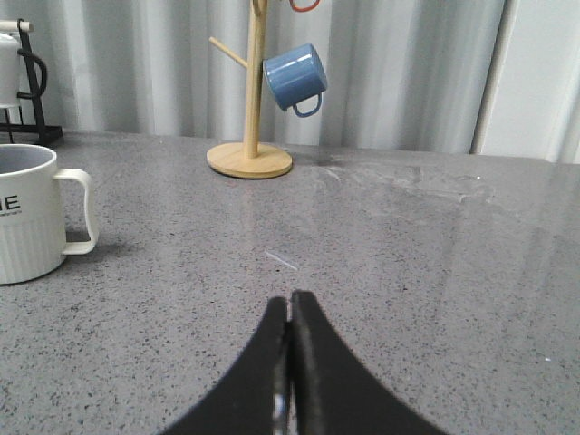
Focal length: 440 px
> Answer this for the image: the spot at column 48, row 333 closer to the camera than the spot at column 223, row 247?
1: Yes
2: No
1
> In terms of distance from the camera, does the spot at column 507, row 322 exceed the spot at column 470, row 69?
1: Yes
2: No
2
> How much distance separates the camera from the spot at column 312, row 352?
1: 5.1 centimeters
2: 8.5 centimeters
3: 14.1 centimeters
2
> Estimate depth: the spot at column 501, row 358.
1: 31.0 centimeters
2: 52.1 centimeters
1
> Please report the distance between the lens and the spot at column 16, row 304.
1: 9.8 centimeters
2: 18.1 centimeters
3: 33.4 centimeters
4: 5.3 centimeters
3
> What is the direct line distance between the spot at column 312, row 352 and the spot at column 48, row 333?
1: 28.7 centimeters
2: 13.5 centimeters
1
